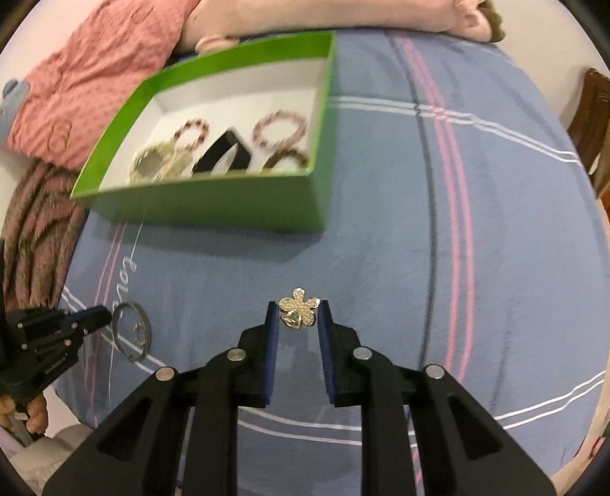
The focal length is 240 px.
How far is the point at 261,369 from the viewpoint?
0.246ft

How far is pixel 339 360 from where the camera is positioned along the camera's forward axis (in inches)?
3.10

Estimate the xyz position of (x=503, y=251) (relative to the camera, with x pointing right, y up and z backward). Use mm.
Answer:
(171, -3, -154)

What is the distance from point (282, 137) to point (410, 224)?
5.62 inches

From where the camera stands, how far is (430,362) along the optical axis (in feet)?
0.46

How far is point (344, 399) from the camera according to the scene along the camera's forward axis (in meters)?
0.07

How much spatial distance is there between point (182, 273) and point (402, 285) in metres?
0.18

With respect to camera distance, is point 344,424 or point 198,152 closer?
point 344,424

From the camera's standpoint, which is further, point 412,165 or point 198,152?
point 198,152

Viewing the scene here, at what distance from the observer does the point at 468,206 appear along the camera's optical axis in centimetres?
17.3

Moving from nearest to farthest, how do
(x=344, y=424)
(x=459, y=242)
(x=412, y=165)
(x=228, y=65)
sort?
1. (x=344, y=424)
2. (x=459, y=242)
3. (x=412, y=165)
4. (x=228, y=65)

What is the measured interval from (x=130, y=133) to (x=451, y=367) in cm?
43.1

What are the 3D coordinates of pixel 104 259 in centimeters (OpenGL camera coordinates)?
(-24.1, -1.4, -21.3)

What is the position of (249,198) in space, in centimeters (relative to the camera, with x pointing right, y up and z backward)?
(-3.3, 3.0, -14.0)

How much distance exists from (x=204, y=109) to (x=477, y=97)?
0.37m

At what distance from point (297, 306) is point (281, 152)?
0.14 metres

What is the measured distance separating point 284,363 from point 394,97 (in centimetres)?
29.0

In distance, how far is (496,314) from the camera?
0.14m

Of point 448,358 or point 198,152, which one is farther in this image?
point 198,152

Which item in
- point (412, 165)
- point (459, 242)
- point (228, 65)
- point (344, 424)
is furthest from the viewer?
point (228, 65)

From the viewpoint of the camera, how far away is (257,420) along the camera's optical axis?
0.14 m

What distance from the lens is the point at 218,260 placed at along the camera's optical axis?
0.19 meters

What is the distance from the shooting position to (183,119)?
264 mm
